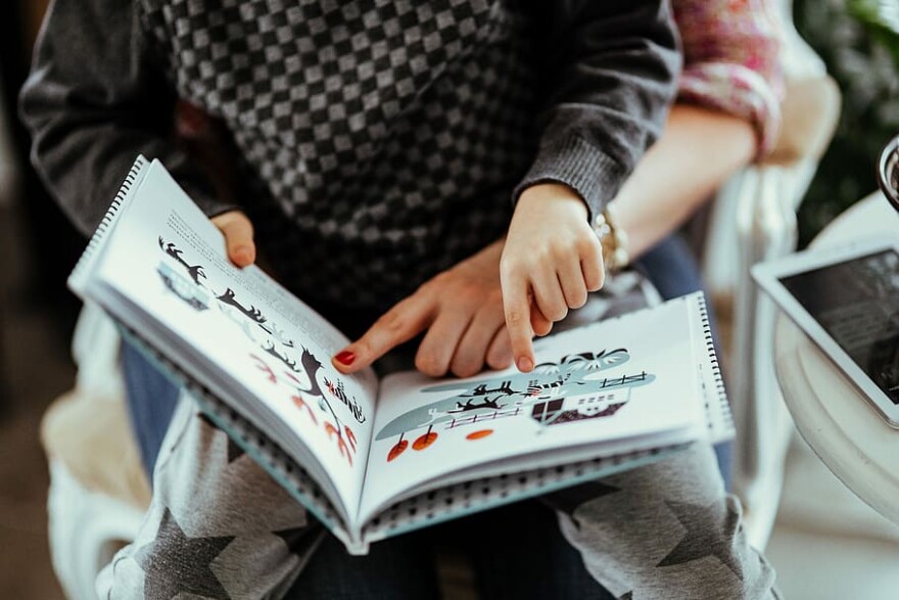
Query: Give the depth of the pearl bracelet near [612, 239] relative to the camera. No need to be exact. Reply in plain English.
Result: In camera coordinates, the pearl bracelet near [612, 239] has a depth of 1090 mm.
